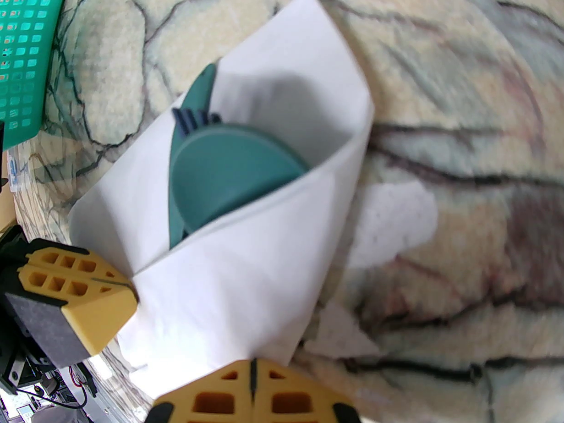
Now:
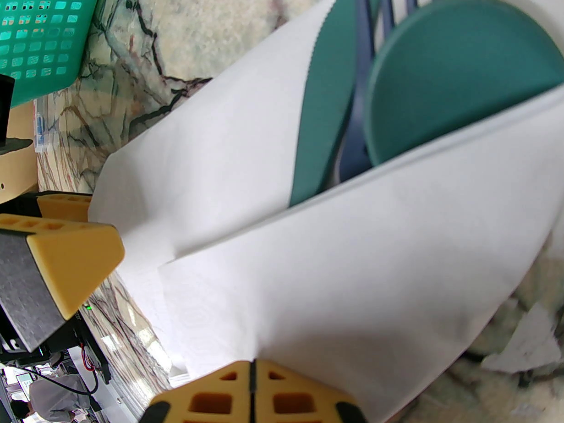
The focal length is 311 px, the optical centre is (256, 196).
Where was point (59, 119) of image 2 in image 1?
[28, 163]
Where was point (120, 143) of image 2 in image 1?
[71, 188]
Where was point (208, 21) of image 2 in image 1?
[111, 100]
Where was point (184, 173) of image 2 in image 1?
[108, 212]
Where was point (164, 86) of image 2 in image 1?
[92, 147]
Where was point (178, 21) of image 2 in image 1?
[95, 97]
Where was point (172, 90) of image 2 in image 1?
[96, 151]
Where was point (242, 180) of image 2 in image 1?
[136, 218]
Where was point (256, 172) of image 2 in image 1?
[142, 212]
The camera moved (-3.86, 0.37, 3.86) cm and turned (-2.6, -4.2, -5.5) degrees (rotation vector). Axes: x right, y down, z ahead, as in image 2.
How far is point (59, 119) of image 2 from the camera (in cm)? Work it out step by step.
Match in image 1: (28, 163)
Lens distortion: too large to triangulate
Depth ~ 27.1 cm
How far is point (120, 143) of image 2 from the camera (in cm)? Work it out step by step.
Match in image 1: (71, 188)
Lens distortion: too large to triangulate
Depth ~ 15.7 cm
